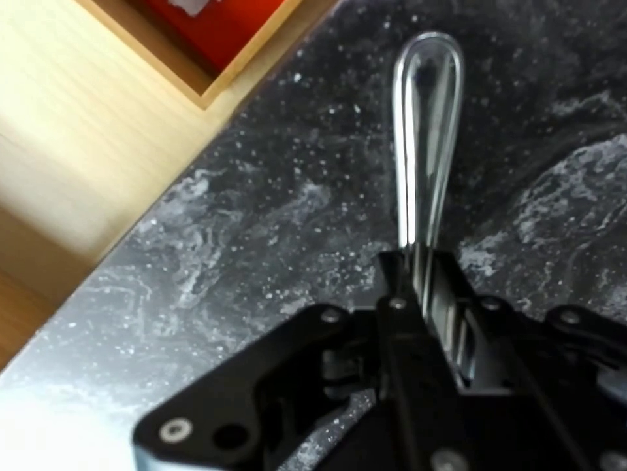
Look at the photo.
Give me the depth of the spot at pixel <89, 79>.
Answer:
Estimated at 29.3 cm.
Quick one: depth of the drawer at <41, 117>?
Answer:
Close to 30.2 cm.
Is the spot at pixel <55, 144> in front of the knife at <426, 144>, as seen from the camera? Write 1 for yes and 0 for no.
Answer:
0
Depth to the spot at pixel <100, 340>, please.
Answer:
19.0 cm from the camera.
Order the spot at pixel <426, 47> and the spot at pixel <467, 209> by distance to the camera: which is closest?
Answer:
The spot at pixel <426, 47> is closest.
Camera distance of the spot at pixel <316, 55>?
Answer:
Estimated at 14.9 cm.
I need to know: is the spot at pixel <580, 229> over 29 cm from the camera? Write 1 for yes and 0 for no.
Answer:
0
